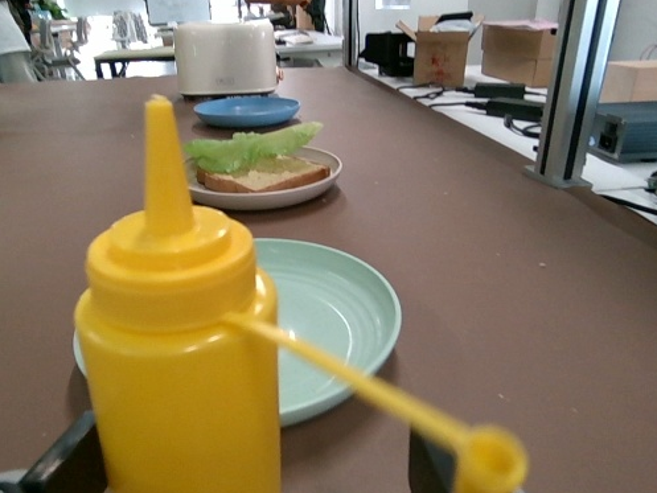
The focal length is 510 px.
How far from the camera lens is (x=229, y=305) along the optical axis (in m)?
0.103

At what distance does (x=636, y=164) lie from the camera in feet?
2.309

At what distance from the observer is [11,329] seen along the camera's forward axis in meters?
0.344

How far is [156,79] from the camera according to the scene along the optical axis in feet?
4.894

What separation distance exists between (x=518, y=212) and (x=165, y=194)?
1.597 ft

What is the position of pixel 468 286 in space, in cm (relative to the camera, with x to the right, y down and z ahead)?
(10.7, 3.0, 39.8)

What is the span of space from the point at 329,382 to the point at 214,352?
0.607 feet

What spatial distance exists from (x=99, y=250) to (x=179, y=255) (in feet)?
0.068

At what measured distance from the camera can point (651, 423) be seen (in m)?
0.272

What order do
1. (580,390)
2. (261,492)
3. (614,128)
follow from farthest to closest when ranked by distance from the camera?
1. (614,128)
2. (580,390)
3. (261,492)

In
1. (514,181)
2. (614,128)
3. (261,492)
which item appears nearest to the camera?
(261,492)

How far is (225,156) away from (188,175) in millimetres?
52

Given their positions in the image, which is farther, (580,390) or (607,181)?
(607,181)

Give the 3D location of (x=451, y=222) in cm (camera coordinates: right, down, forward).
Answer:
(12.0, -2.3, 50.8)

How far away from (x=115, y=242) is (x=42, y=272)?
37.3cm

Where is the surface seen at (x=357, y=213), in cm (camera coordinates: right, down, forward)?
(2.9, -3.4, 53.1)

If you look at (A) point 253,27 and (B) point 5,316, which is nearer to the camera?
(B) point 5,316

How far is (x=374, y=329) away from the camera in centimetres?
31.5

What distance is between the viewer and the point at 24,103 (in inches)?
46.38

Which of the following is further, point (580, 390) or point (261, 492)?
point (580, 390)

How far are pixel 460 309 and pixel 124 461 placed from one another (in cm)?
28.8

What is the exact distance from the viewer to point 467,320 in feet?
1.166

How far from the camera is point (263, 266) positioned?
1.296 ft
